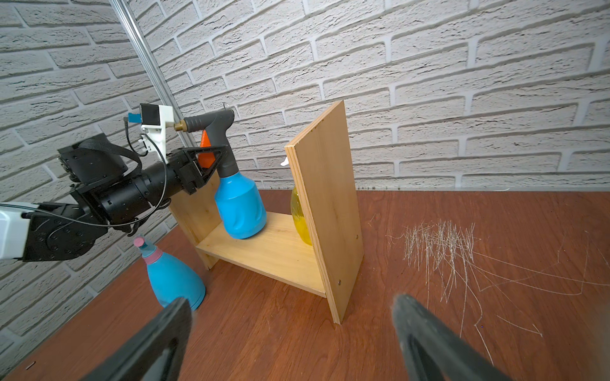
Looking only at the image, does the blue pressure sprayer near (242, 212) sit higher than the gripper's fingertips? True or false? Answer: True
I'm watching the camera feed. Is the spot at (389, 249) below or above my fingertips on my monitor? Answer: Above
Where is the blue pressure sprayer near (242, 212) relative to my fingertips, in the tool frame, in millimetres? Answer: Left by 115 millimeters, down by 163 millimeters, forward by 327 millimeters
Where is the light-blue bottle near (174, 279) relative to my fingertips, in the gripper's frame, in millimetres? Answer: Left by 242 millimeters, down by 258 millimeters, forward by 242 millimeters
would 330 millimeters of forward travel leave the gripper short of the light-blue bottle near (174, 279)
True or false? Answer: False
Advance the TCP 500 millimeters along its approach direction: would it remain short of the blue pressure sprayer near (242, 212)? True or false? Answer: False
